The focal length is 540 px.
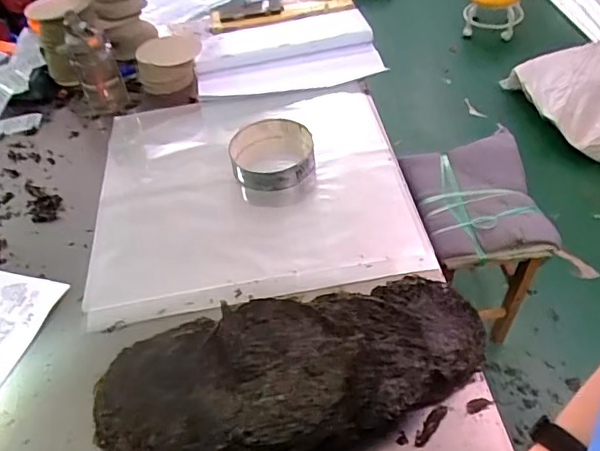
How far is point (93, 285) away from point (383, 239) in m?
0.533

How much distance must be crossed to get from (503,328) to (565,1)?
1.626 meters

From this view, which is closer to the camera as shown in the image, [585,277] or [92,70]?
[92,70]

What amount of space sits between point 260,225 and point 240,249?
0.084 m

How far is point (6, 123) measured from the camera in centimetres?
142.6

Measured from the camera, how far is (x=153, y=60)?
1391 mm

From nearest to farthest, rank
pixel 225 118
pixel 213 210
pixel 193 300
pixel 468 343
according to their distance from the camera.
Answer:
pixel 468 343
pixel 193 300
pixel 213 210
pixel 225 118

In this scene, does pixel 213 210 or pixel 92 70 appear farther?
pixel 92 70

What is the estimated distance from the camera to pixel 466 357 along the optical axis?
79.4 centimetres

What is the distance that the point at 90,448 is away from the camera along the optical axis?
2.575 feet

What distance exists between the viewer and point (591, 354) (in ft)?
4.953

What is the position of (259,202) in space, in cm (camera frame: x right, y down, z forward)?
(-8.5, -4.8, 112.8)

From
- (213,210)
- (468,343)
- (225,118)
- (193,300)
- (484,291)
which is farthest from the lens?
(484,291)

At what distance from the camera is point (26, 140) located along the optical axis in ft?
4.428

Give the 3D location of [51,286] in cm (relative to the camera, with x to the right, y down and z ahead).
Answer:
(-46.5, 11.4, 100.5)

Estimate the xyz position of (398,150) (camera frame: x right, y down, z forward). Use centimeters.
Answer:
(38.2, -29.2, 208.8)

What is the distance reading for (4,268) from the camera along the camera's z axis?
41.37 inches

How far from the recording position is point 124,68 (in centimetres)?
152.3

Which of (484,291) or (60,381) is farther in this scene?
(484,291)

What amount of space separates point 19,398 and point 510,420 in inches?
45.41

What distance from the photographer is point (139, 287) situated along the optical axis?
0.950 metres

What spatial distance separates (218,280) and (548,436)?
0.640 m

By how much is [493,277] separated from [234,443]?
99.8cm
